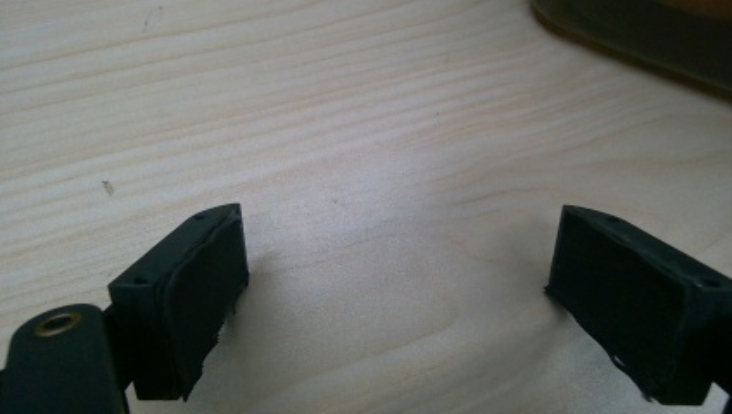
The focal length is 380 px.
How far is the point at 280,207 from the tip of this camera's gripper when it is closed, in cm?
3.6

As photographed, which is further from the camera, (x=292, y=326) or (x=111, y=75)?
(x=111, y=75)

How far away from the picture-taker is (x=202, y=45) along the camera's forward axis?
14.8 cm

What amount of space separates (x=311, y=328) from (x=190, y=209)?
0.172 feet

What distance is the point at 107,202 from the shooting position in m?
0.114

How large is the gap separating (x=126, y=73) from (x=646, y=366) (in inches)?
7.00

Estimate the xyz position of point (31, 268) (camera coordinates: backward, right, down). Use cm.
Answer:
(-10.5, -9.4, 1.7)

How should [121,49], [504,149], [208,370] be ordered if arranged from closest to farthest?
[208,370] → [504,149] → [121,49]

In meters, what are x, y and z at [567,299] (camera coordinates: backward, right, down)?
(-0.089, 0.048, 0.022)

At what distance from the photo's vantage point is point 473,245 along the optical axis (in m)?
0.108

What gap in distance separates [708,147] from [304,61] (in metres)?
0.143

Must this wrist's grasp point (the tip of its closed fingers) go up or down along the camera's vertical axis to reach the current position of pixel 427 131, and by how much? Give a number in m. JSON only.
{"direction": "up", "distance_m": 0.033}

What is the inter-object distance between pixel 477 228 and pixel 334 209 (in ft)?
0.140

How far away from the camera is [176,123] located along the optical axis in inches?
5.08

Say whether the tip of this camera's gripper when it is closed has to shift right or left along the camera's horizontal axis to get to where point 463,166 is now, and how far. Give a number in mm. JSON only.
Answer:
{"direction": "right", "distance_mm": 22}

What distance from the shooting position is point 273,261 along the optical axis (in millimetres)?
106

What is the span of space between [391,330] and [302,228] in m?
0.038

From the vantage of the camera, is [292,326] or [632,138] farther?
[632,138]

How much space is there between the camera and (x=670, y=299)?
6.0 cm

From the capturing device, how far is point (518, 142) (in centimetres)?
12.5

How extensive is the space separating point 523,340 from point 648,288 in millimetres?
38

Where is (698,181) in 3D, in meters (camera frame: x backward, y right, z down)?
(-0.117, 0.105, -0.008)

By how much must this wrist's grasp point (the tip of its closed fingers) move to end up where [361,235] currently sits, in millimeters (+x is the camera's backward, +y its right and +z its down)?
(4, -11, 1)

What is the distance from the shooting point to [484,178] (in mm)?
118

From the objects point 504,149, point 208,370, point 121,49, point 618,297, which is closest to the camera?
point 618,297

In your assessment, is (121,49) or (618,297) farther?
(121,49)

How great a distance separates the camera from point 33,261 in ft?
0.347
